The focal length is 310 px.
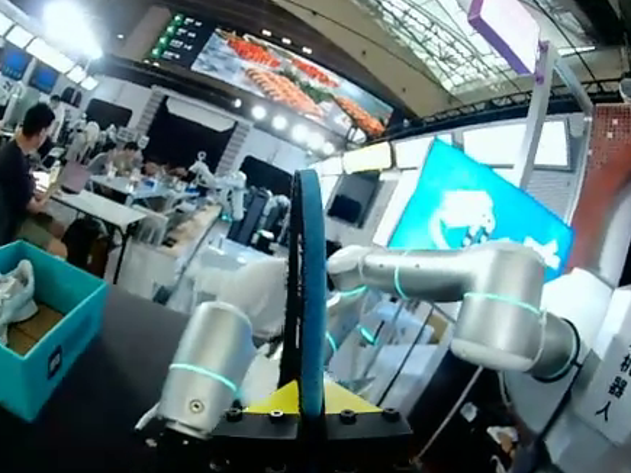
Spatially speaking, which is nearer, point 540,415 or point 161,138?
point 540,415

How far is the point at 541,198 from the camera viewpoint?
2232 mm

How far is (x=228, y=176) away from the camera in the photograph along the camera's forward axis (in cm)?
340.6

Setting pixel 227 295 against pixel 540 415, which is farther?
pixel 227 295

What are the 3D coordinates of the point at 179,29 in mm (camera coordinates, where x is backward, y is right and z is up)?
(-5085, -2916, 4575)

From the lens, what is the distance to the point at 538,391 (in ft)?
1.43

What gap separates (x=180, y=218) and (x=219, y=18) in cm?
462.6

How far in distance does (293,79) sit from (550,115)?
5.10 m

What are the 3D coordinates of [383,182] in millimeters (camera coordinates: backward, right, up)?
(-5883, 1334, 1081)

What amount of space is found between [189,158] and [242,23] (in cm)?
310.8

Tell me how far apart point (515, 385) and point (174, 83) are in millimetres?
7412

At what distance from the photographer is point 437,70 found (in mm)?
5106

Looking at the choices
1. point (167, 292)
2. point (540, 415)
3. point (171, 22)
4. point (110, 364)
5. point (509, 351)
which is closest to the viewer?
point (509, 351)

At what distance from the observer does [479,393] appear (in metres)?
1.67

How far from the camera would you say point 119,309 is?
29.69 inches

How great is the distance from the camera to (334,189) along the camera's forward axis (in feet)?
20.89

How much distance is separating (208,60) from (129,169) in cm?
362.8

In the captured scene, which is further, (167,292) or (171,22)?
(171,22)

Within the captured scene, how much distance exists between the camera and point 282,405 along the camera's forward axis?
8.7 centimetres

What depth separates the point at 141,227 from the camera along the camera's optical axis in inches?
87.51

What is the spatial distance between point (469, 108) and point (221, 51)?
505.3 centimetres

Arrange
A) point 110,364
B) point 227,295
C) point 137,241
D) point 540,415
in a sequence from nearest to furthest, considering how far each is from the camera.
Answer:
1. point 540,415
2. point 110,364
3. point 227,295
4. point 137,241

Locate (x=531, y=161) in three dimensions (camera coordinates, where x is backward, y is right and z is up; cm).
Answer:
(-165.3, 144.6, 53.6)
